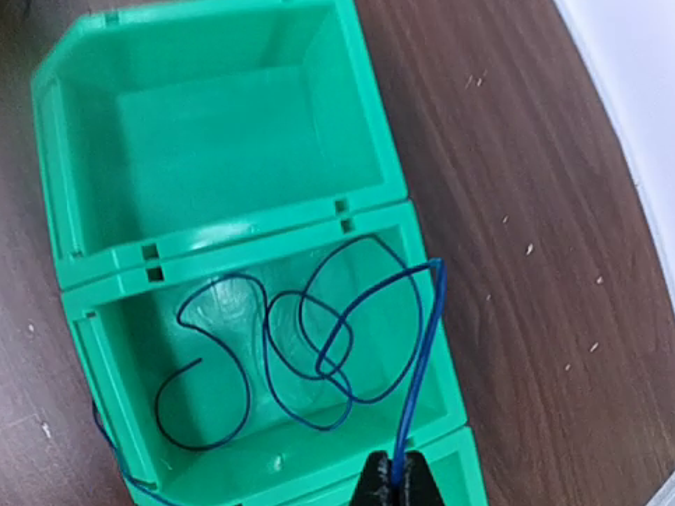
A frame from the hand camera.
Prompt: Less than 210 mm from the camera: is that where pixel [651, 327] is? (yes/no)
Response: No.

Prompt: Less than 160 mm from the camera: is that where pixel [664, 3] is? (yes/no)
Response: No.

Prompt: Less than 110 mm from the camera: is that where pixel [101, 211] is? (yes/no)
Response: No.

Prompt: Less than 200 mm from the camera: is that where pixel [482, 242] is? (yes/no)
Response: No.

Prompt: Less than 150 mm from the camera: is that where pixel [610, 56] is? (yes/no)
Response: No.

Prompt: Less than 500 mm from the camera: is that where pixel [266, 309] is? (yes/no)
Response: Yes.

